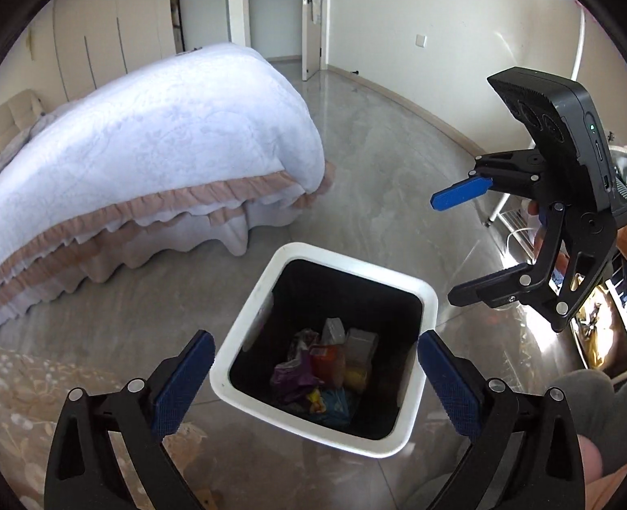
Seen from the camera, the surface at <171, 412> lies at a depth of 6.2 cm.
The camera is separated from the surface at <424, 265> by 66.3 cm.
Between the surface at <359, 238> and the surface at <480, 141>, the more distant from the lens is the surface at <480, 141>.
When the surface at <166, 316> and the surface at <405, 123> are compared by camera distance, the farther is the surface at <405, 123>.
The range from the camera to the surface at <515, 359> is 48.1 cm.
